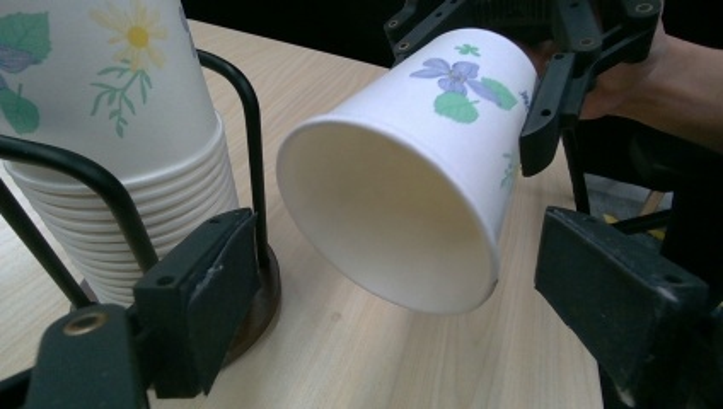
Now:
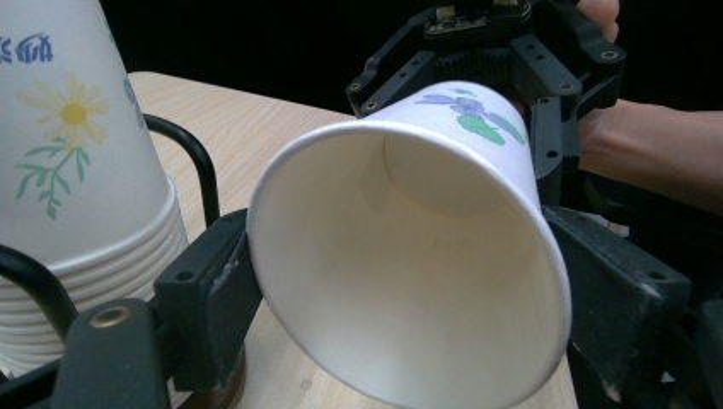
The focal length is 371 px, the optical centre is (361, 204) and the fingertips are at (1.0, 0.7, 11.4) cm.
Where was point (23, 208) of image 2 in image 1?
[96, 125]
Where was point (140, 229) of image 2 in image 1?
[193, 155]
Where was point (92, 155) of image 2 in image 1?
[154, 79]
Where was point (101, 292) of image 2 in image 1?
[163, 209]
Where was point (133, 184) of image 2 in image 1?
[188, 111]
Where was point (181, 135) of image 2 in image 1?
[229, 69]
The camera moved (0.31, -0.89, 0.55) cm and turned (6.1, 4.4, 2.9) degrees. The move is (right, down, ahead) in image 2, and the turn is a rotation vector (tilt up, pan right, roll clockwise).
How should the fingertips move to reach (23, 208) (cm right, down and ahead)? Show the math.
Match in image 1: (96, 125)
Lens distortion: small
Corrected for the turn = (96, 125) rotated by (-6.1, -4.4, -2.9) degrees = (52, 177)
Parallax in y = 177 − 208 = -31 px
Pixels from centre = 177 − 204 = -27 px
Depth = (focal length × move down − pixels from centre × move ahead) / parallax = (371 × (-0.89) − (-27) × 0.55) / (-31) = (-330.19 − (-14.85)) / (-31) = -315.34 / (-31) = 10.2 cm
Right of the camera = (x − centre x) × depth / focal length = (23 − 361) × 10.2 / 371 = -9.3 cm
Down from the camera = (y − centre y) × depth / focal length = (208 − 204) × 10.2 / 371 = 0.1 cm
From the fingertips = (right, down, depth) − fingertips = (-9.3, 0.1, 10.2) − (1.0, 0.7, 11.4) = (-10.3, -0.6, -1.2) cm
If I closed now, would that point be between the fingertips? no
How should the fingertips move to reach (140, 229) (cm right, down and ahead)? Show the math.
Match in image 1: (193, 155)
Lens distortion: small
Corrected for the turn = (193, 155) rotated by (-6.1, -4.4, -2.9) degrees = (157, 203)
Parallax in y = 203 − 229 = -26 px
Pixels from centre = 203 − 204 = -1 px
Depth = (focal length × move down − pixels from centre × move ahead) / parallax = (371 × (-0.89) − (-1) × 0.55) / (-26) = (-330.19 − (-0.55)) / (-26) = -329.64 / (-26) = 12.7 cm
Right of the camera = (x − centre x) × depth / focal length = (140 − 361) × 12.7 / 371 = -7.6 cm
Down from the camera = (y − centre y) × depth / focal length = (229 − 204) × 12.7 / 371 = 0.9 cm
From the fingertips = (right, down, depth) − fingertips = (-7.6, 0.9, 12.7) − (1.0, 0.7, 11.4) = (-8.6, 0.2, 1.3) cm
If I closed now, would that point be between the fingertips? no
